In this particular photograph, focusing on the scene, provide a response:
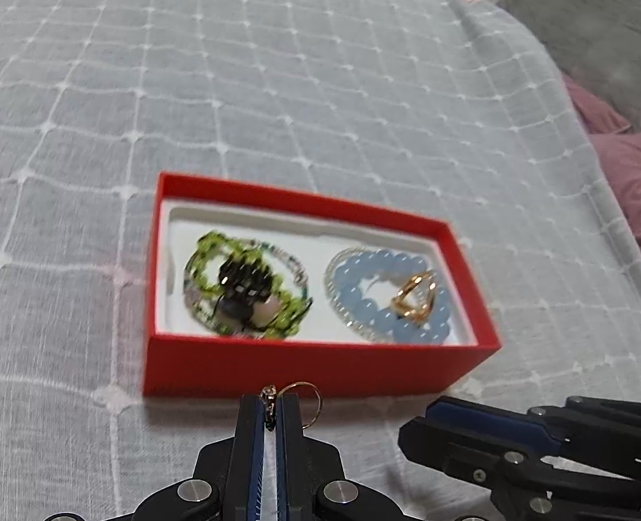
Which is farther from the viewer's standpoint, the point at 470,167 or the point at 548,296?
the point at 470,167

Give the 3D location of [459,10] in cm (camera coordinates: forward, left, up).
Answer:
(71.6, -29.3, 50.8)

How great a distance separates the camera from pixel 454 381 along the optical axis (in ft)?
0.775

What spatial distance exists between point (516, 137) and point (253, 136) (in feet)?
1.552

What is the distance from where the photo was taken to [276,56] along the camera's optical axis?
0.521 m

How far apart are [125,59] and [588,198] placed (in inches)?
25.42

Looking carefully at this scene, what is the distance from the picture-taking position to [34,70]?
0.310 m

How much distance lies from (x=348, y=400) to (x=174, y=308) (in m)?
0.106

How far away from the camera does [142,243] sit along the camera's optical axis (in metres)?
0.229

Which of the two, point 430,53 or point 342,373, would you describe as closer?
point 342,373

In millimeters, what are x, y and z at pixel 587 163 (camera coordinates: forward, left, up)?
(560, -427, 158)

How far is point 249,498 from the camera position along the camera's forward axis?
2.86 inches

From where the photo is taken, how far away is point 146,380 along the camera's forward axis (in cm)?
16.3

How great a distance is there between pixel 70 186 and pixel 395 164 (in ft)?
0.998

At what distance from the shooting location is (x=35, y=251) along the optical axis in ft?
0.637

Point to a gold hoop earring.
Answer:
[302, 405]

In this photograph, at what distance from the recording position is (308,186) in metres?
0.330

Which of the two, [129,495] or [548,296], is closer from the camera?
[129,495]
